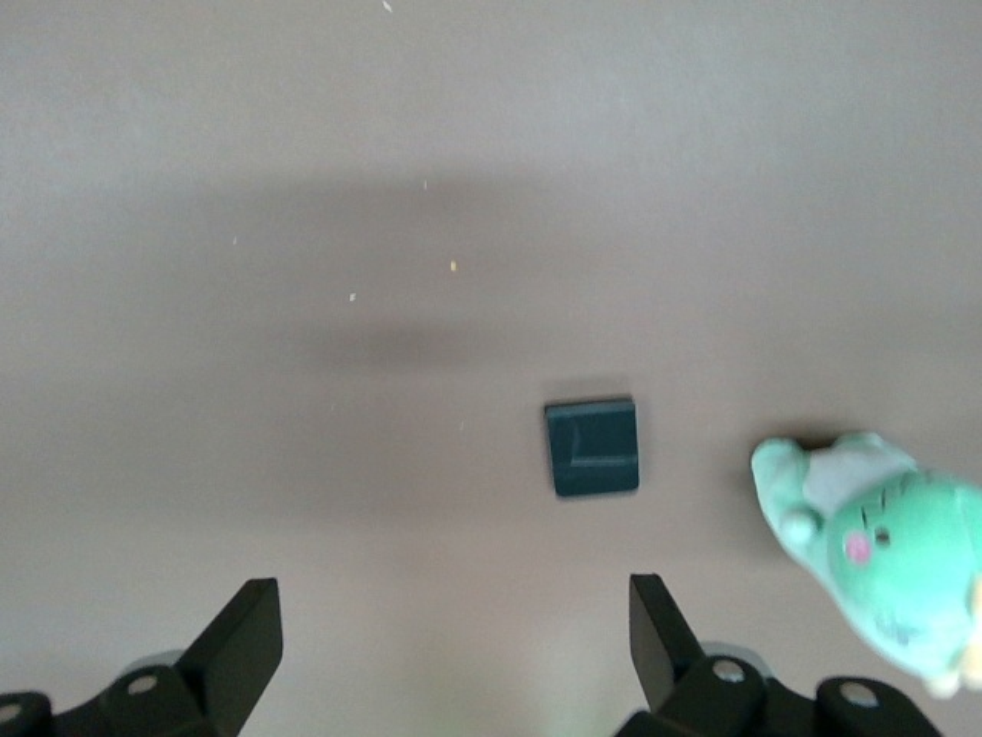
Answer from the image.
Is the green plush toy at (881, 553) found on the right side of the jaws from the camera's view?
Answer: Yep.
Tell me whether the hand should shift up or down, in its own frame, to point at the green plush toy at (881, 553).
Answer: down
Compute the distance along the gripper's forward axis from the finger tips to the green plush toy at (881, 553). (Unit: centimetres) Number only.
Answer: 16.7
